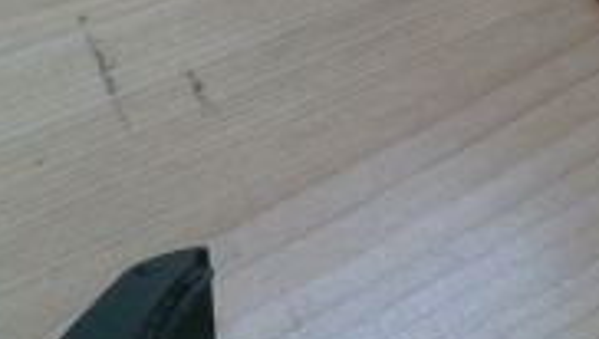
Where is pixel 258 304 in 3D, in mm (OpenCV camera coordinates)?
(-9, 32, 167)

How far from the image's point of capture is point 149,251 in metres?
0.177

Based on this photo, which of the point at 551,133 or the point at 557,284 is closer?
the point at 557,284

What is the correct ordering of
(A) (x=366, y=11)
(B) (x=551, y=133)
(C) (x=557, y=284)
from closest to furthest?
1. (C) (x=557, y=284)
2. (B) (x=551, y=133)
3. (A) (x=366, y=11)

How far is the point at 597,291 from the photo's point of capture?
16.1cm

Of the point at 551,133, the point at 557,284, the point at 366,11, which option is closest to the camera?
the point at 557,284

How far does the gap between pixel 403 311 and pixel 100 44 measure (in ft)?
0.370

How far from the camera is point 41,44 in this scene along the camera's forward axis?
0.691 ft

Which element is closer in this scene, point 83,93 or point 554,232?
point 554,232

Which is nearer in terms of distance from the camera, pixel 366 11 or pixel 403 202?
pixel 403 202

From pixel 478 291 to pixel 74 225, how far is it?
100 millimetres

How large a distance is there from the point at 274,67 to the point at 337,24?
22 millimetres

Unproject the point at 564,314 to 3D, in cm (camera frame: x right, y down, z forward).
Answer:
(6.2, 3.4, 15.9)

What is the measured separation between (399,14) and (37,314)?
12.3cm

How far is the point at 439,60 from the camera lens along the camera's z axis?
19.6 centimetres

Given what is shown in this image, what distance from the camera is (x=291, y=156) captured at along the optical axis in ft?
0.610

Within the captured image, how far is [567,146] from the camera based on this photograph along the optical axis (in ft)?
0.590

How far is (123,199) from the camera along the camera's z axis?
0.184 metres

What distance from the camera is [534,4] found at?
20.3 centimetres

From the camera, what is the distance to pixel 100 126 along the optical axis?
195 mm

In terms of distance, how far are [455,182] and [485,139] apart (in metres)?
0.015

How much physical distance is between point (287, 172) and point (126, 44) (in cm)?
6.1

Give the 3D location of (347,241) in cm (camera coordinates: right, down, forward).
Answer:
(1.2, 1.8, 17.3)
